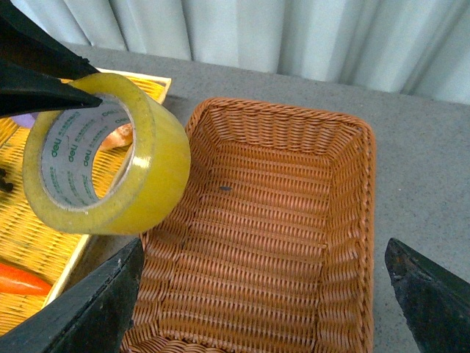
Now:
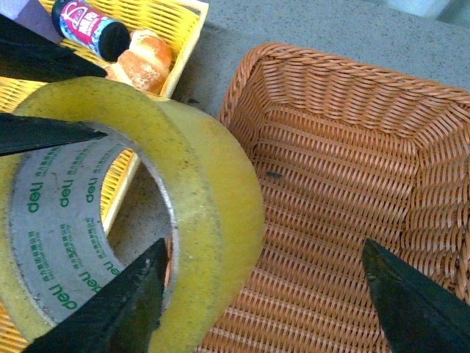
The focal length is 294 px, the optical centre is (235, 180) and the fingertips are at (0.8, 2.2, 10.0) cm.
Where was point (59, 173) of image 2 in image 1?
[70, 138]
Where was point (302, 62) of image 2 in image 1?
[237, 107]
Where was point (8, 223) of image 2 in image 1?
[40, 157]
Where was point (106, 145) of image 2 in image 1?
[99, 125]
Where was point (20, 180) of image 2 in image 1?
[50, 133]
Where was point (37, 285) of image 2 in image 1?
[53, 192]
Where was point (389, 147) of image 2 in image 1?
[310, 162]
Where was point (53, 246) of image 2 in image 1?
[62, 180]
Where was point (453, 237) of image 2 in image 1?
[355, 209]
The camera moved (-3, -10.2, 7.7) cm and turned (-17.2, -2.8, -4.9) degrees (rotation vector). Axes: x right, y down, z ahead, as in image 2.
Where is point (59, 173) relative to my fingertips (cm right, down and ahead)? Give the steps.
Same point in image 1: (70, 138)
Lens distortion: small
Corrected for the turn = (70, 138) rotated by (17.2, 2.8, 4.9) degrees = (81, 28)
Parallax in y = 28 - 173 = -145 px
Pixels from centre = 28 - 180 = -152 px
Depth = (focal length * move down - pixels from centre * move ahead) / parallax = (294 * (-10.2) - (-152) * 7.7) / (-145) = (-2998.8 - (-1170.4)) / (-145) = -1828.4 / (-145) = 12.6 cm
Right of the camera = (x - centre x) * depth / focal length = (59 - 235) * 12.6 / 294 = -7.5 cm
Down from the camera = (y - centre y) * depth / focal length = (173 - 180) * 12.6 / 294 = -0.3 cm
Offset = (right, down, depth) - fingertips = (-7.5, -0.3, 12.6) - (0.8, 2.2, 10.0) = (-8.3, -2.5, 2.6) cm
Between the fingers? no
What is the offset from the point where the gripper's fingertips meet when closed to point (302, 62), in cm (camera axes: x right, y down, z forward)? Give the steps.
Same point in image 1: (237, 107)
Lens distortion: small
Corrected for the turn = (237, 107) rotated by (17.2, 2.8, 4.9) degrees = (264, 3)
Parallax in y = 3 - 62 = -59 px
Pixels from centre = 3 - 180 = -177 px
Depth = (focal length * move down - pixels from centre * move ahead) / parallax = (294 * (-10.2) - (-177) * 7.7) / (-59) = (-2998.8 - (-1362.9)) / (-59) = -1635.9 / (-59) = 27.7 cm
Right of the camera = (x - centre x) * depth / focal length = (302 - 235) * 27.7 / 294 = 6.3 cm
Down from the camera = (y - centre y) * depth / focal length = (62 - 180) * 27.7 / 294 = -11.1 cm
Offset = (right, down, depth) - fingertips = (6.3, -11.1, 27.7) - (0.8, 2.2, 10.0) = (5.5, -13.3, 17.7) cm
Between the fingers? no
